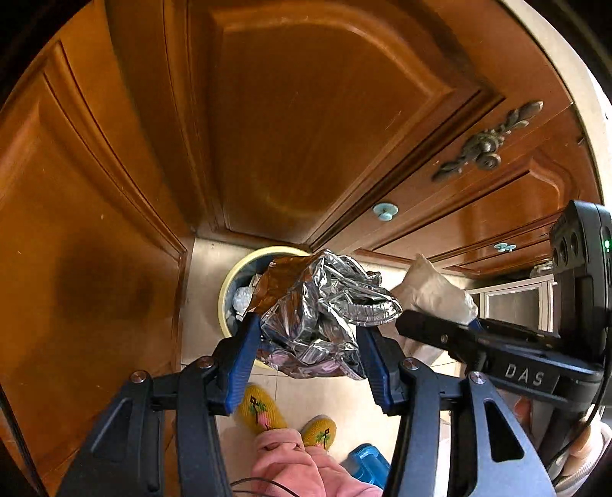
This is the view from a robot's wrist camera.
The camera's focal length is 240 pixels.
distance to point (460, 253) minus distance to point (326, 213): 14.7 centimeters
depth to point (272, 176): 29.6 centimeters
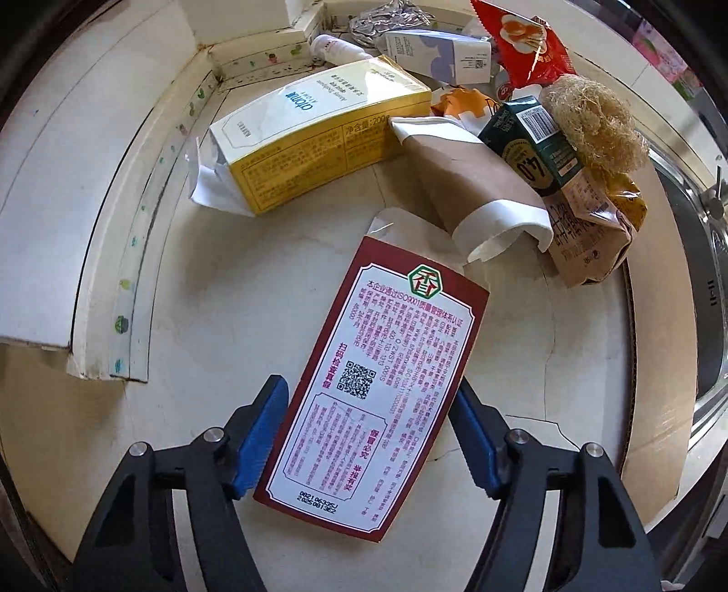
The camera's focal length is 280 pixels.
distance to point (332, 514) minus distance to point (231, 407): -3.3 centimeters
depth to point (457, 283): 9.6 centimeters
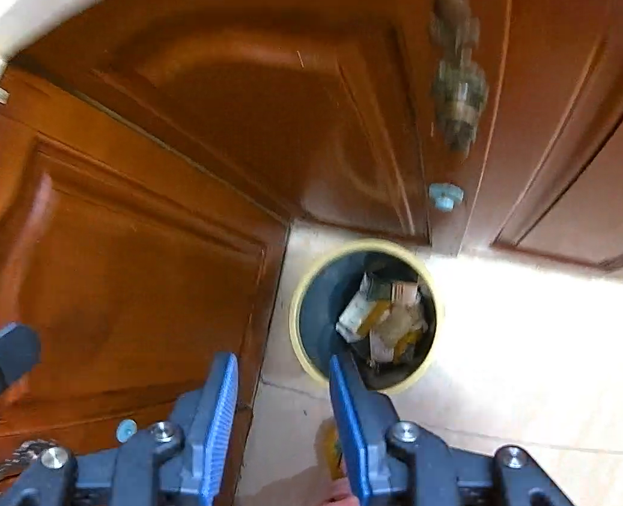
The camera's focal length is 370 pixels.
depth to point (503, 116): 21.2 centimeters
